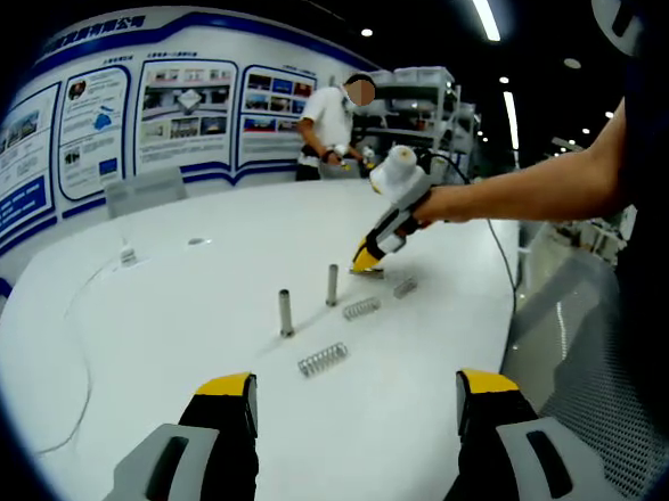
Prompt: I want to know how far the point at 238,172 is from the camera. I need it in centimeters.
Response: 220.5 cm

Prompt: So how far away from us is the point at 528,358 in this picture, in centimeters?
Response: 23.1 cm

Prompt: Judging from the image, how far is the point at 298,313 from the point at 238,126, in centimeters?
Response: 229.6 cm

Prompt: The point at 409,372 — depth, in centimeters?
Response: 21.9 cm

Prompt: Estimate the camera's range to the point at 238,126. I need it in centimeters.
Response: 198.9 cm

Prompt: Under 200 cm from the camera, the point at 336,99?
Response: Yep

